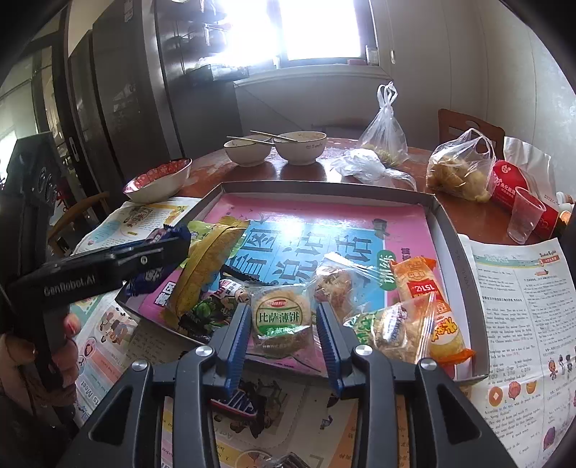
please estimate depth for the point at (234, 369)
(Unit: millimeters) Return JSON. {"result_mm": 75}
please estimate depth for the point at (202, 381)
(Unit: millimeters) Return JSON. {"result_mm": 64}
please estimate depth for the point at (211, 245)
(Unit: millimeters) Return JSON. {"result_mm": 159}
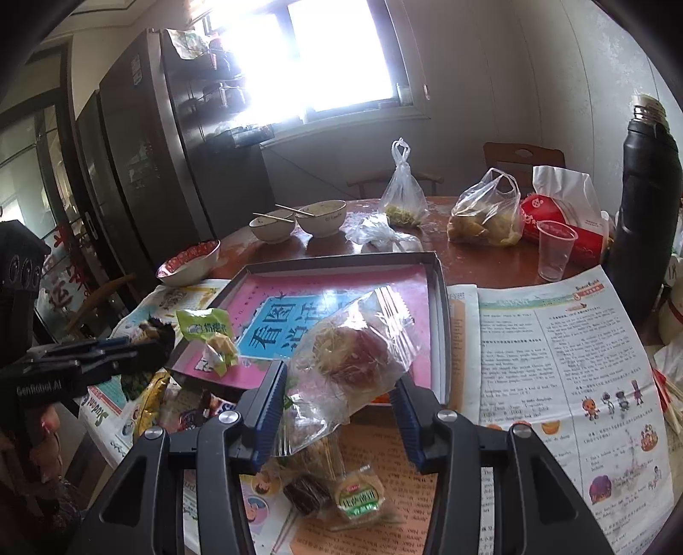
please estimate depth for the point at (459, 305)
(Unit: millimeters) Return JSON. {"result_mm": 291}
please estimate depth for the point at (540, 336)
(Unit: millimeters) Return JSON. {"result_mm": 226}
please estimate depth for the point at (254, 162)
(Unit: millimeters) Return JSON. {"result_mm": 1207}
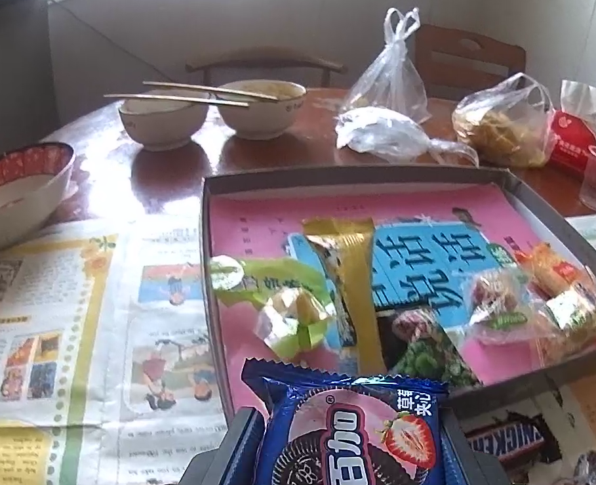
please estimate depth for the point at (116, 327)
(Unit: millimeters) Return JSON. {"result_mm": 241}
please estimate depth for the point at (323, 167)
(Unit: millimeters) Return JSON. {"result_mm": 346}
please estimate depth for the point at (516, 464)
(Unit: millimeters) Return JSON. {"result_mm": 162}
